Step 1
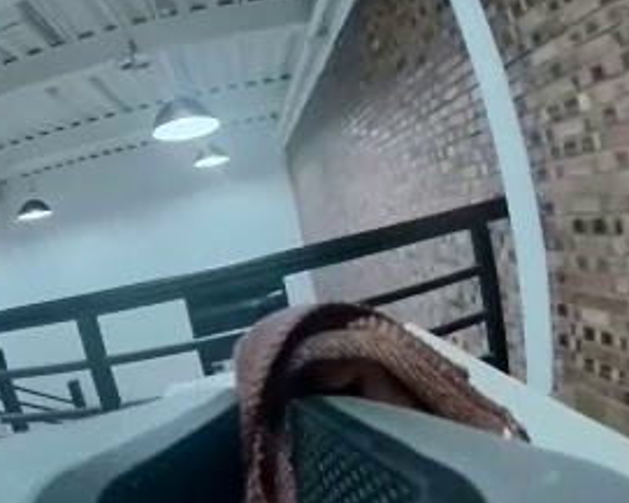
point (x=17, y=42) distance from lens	1.91 metres
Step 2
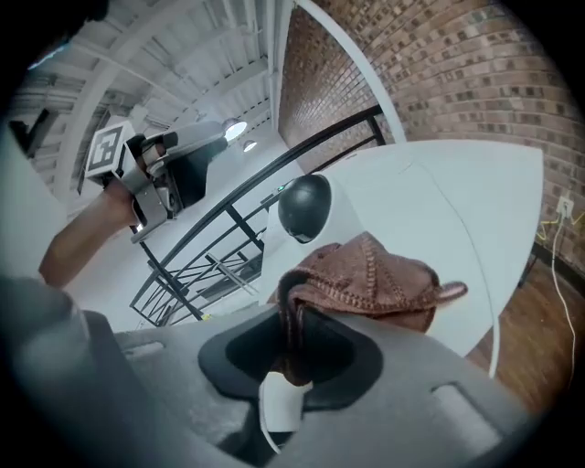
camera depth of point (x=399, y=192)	0.20 metres
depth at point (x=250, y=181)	0.97 metres
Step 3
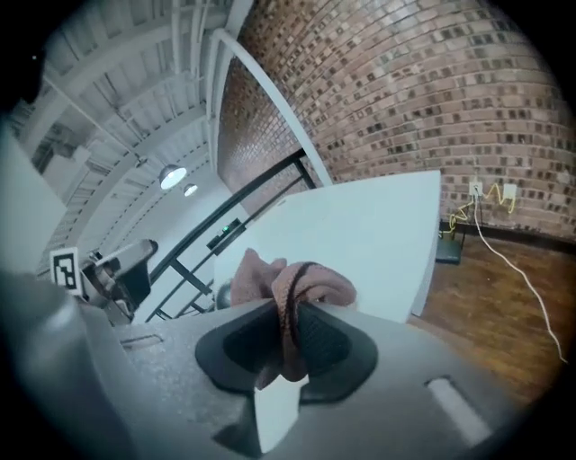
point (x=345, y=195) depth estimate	0.40 metres
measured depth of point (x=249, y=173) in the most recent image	2.78 metres
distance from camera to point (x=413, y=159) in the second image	0.25 metres
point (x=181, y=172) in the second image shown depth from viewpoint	0.17 metres
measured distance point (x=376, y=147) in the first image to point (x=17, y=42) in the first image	2.98 metres
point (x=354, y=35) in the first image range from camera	2.16 metres
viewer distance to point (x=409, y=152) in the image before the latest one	0.29 metres
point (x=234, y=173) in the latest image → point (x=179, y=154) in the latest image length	1.68 metres
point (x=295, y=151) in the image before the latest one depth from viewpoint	0.92 metres
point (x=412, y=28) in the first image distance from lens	1.52 metres
